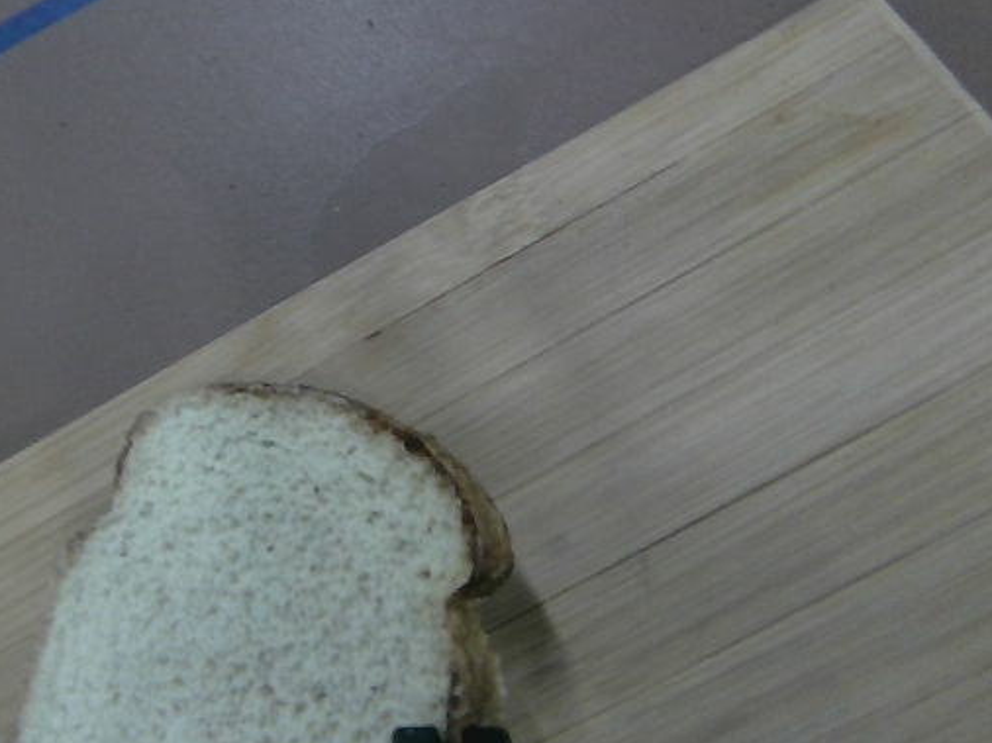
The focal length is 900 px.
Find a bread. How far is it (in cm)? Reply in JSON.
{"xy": [295, 555], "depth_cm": 16.1}
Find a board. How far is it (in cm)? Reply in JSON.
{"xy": [698, 340], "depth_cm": 19.3}
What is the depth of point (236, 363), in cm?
21.8
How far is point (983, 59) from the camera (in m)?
0.214
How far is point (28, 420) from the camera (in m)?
0.249
